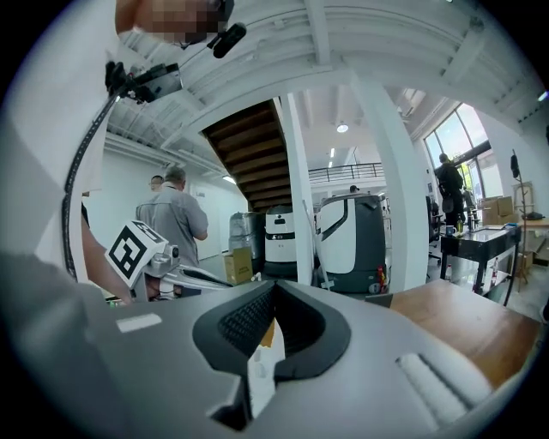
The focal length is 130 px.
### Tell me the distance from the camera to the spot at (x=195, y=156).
about 2.25 metres

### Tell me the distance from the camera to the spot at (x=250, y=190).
about 2.81 metres

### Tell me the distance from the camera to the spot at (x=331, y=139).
about 5.55 metres

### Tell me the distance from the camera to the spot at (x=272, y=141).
about 1.94 metres

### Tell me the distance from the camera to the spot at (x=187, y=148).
about 2.15 metres

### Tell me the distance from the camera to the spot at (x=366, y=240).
about 1.10 metres

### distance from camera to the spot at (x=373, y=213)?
about 1.09 metres

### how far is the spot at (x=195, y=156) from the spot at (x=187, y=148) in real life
about 0.24 metres

